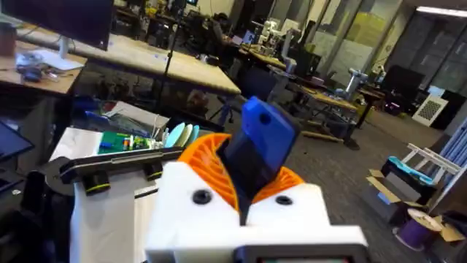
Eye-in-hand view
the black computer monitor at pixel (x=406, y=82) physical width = 788 mm.
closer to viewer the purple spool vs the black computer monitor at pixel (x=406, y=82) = The purple spool.
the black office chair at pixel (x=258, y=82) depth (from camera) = 3434 mm.
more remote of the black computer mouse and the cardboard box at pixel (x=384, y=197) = The cardboard box.
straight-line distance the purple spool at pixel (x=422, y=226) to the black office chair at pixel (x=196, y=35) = 5310 mm.
